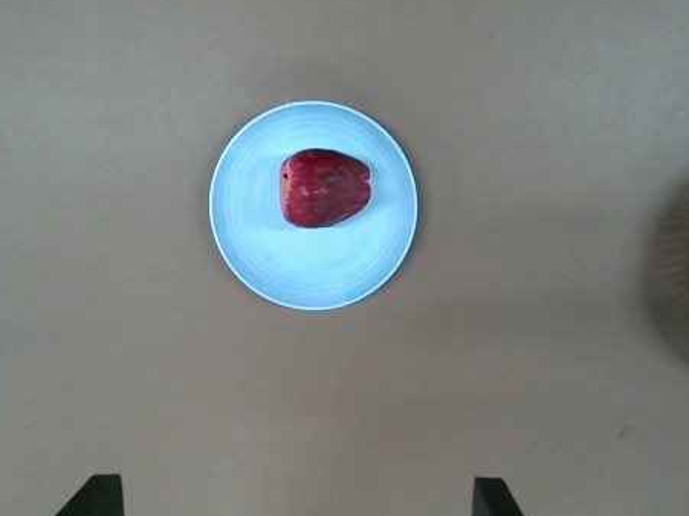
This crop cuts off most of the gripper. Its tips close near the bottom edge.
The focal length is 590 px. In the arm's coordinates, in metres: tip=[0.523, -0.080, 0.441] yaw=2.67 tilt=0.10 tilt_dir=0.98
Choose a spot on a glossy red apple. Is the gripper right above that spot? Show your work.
Glossy red apple: pixel (324, 183)
Where the gripper would land: (329, 269)
Gap right in the picture ≈ 0.000 m
Gap up in the picture ≈ 0.085 m
Picture right, in the arm's axes = (cos(yaw), sin(yaw)) = (cos(2.67), sin(2.67)) = (-0.891, 0.454)
Picture up, in the arm's axes = (-sin(yaw), cos(yaw)) = (-0.454, -0.891)
Move = gap right × picture right + gap up × picture up = 0.000 × (-0.891, 0.454) + 0.085 × (-0.454, -0.891) = (-0.039, -0.076) m
Target = tip + move = (0.523, -0.080) + (-0.039, -0.076) = (0.484, -0.156) m
Distance to move = √((-0.039)² + (-0.076)²) = 0.085 m
Lined up (within 0.02 m)? 0.085 ≥ 0.02, so no
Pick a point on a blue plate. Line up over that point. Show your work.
Blue plate: pixel (324, 267)
Where the gripper would land: (329, 269)
Gap right in the picture ≈ -0.004 m
Gap up in the picture ≈ 0.002 m
Picture right, in the arm's axes = (cos(yaw), sin(yaw)) = (cos(2.67), sin(2.67)) = (-0.891, 0.454)
Picture up, in the arm's axes = (-sin(yaw), cos(yaw)) = (-0.454, -0.891)
Move = gap right × picture right + gap up × picture up = -0.004 × (-0.891, 0.454) + 0.002 × (-0.454, -0.891) = (0.003, -0.004) m
Target = tip + move = (0.523, -0.080) + (0.003, -0.004) = (0.526, -0.084) m
Distance to move = √(0.003² + (-0.004)²) = 0.005 m
Lined up before moving (within 0.02 m)? 0.005 < 0.02, so yes
